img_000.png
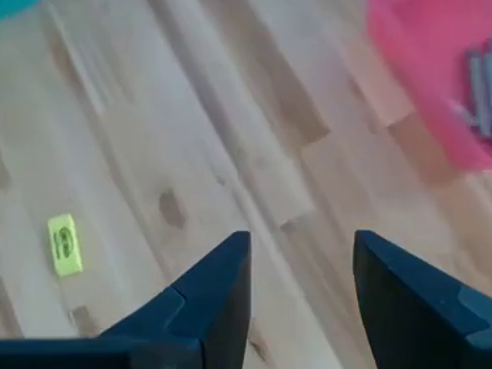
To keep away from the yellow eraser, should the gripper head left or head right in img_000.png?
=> Right.
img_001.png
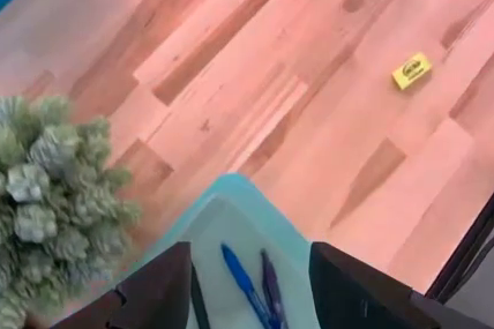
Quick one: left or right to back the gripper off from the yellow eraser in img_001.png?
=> Left.
